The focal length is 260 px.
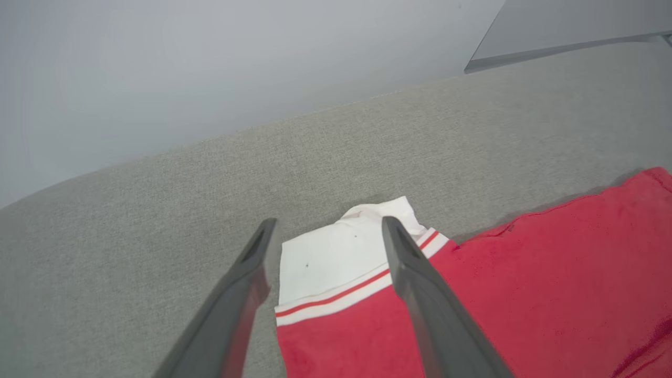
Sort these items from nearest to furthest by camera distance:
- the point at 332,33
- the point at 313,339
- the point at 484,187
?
the point at 313,339, the point at 484,187, the point at 332,33

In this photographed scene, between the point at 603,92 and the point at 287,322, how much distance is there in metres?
0.51

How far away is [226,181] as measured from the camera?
11.78 inches

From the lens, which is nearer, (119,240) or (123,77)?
(119,240)

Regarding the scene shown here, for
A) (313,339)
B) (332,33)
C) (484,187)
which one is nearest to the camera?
(313,339)

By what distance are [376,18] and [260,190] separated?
12.24 inches

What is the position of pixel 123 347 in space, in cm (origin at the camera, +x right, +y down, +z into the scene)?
(-18.6, 14.6, 21.6)

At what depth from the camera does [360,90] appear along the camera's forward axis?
0.52 m

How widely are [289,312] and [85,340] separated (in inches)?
7.38

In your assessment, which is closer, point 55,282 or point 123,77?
point 55,282

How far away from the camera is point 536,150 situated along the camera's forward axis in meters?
0.32

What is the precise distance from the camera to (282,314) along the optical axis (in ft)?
0.74

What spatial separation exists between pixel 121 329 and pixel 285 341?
0.493ft

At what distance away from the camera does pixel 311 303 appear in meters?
0.23

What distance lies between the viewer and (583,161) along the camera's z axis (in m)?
0.32

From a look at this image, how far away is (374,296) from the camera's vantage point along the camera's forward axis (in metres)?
0.23

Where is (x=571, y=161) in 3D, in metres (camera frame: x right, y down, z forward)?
(0.296, -0.025, 0.314)

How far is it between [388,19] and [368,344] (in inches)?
16.82

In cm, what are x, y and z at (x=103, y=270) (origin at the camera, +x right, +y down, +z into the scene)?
(-23.2, 8.9, 24.9)

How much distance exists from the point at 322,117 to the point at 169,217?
0.21 meters

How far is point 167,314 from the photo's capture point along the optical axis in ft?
0.75

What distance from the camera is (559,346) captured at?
0.711 feet
